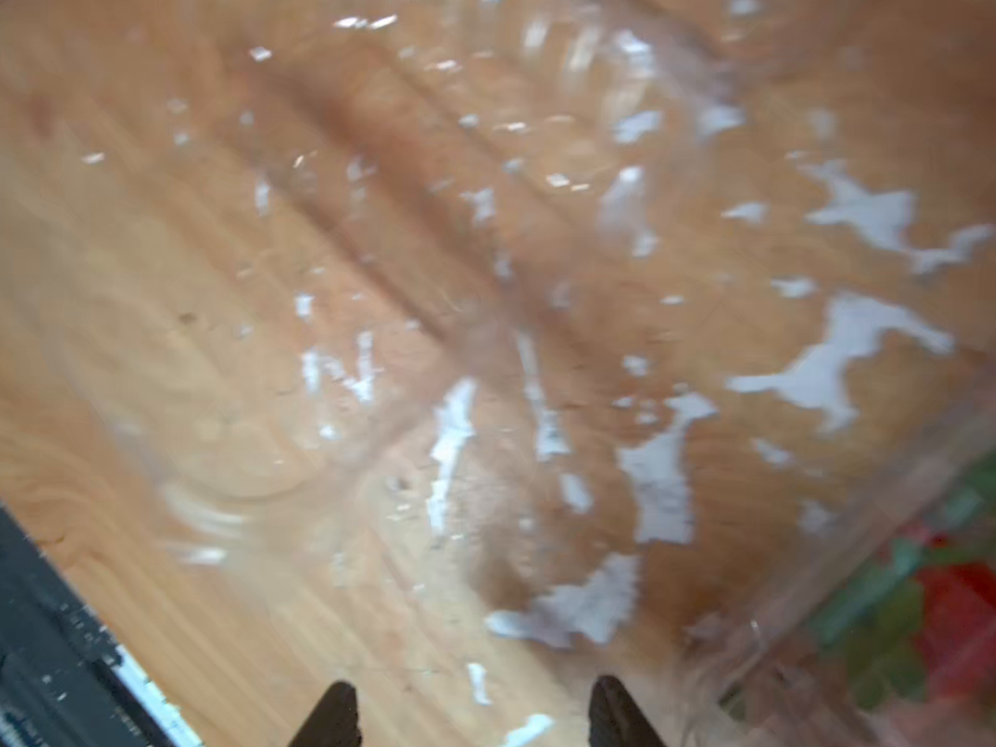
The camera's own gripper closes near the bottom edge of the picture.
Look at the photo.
the container at <969, 696> horizontal side vs hand	right
